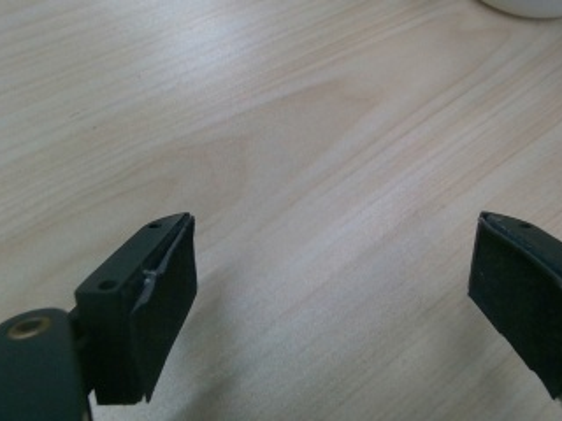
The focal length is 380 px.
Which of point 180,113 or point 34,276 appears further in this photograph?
point 180,113

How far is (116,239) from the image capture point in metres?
0.127

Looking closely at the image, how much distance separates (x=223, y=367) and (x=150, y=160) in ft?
0.255

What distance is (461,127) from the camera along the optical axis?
14.7cm

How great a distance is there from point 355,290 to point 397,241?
23 millimetres

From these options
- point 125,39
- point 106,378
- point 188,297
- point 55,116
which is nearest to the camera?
point 106,378

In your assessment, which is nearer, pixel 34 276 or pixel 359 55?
pixel 34 276

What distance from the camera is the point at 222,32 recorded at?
0.173 metres

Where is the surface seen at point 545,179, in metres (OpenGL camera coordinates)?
(0.097, 0.011, -0.135)

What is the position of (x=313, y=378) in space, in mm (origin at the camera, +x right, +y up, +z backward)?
(9, -48, -107)

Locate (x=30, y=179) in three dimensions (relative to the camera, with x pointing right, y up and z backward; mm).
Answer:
(-89, 11, -138)

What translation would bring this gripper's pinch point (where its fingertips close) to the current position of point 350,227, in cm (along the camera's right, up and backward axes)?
(1.0, 0.2, -1.5)

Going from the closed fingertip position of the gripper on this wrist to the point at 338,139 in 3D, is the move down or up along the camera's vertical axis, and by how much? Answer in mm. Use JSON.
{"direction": "up", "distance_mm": 35}

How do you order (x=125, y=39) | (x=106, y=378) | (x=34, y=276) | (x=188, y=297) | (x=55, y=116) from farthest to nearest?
1. (x=125, y=39)
2. (x=55, y=116)
3. (x=34, y=276)
4. (x=188, y=297)
5. (x=106, y=378)

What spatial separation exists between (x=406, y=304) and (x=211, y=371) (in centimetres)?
6.1

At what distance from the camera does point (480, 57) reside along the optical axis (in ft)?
0.539

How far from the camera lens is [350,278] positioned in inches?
4.73

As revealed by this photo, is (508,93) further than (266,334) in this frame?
Yes

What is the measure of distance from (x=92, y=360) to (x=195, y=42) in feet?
0.474

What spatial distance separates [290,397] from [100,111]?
126 mm

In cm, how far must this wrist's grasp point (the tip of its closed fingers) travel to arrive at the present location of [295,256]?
1.6

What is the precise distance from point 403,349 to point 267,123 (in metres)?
0.094

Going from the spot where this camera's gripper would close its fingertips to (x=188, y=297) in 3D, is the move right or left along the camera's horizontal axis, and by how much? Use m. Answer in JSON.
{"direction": "left", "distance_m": 0.036}

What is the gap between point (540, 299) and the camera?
70 millimetres

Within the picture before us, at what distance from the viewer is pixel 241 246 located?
126 millimetres

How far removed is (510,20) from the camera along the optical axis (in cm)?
17.5

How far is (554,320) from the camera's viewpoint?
6.6cm
